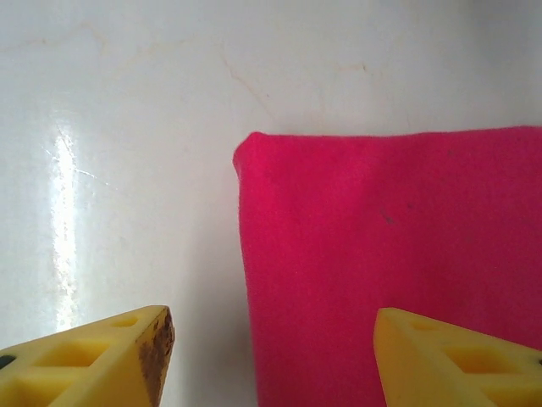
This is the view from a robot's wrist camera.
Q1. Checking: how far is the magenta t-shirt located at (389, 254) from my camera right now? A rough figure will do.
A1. 12 centimetres.

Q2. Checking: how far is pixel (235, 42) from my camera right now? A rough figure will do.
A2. 14 centimetres.

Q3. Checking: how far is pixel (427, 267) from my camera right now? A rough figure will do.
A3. 12 centimetres.

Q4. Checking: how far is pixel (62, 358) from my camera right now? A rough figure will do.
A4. 7 centimetres.

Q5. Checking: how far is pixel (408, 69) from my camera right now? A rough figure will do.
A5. 15 centimetres.

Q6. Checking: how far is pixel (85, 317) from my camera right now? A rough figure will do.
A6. 12 centimetres.

